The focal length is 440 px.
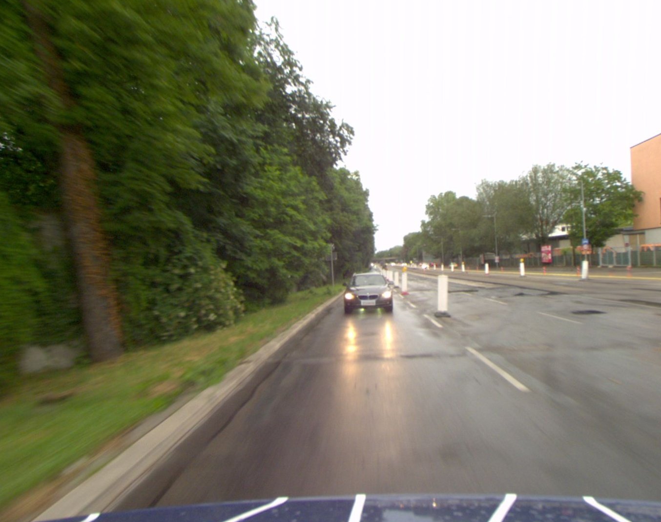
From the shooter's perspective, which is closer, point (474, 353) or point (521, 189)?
point (474, 353)

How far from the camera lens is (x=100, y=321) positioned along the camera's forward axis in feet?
37.3

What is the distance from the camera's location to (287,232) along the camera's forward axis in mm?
21710

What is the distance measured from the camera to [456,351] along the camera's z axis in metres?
8.16

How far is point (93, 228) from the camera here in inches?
446

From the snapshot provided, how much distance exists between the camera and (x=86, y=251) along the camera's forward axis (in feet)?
36.5

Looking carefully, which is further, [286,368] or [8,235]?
[8,235]

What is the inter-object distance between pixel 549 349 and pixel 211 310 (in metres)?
9.87

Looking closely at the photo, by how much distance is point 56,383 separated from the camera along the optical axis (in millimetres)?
10189

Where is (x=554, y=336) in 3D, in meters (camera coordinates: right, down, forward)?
(4.84, 1.63, 9.16)

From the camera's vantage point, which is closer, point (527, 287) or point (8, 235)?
point (8, 235)

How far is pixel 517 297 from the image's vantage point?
18896 mm

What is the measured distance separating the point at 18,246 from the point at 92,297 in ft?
7.45

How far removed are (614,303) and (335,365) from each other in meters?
12.0

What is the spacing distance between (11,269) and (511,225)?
76747 mm

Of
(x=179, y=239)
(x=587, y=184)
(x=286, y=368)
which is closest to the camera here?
(x=286, y=368)

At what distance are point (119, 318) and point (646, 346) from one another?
40.0 ft

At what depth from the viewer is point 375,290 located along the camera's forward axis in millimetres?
16640

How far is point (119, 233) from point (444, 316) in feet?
30.6

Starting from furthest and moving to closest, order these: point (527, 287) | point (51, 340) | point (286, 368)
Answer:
point (527, 287) > point (51, 340) > point (286, 368)

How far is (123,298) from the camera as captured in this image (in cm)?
1189

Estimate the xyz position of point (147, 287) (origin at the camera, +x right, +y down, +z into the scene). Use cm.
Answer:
(-497, 75, 1257)

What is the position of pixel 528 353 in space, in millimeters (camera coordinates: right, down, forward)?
(3567, 1663, 7644)
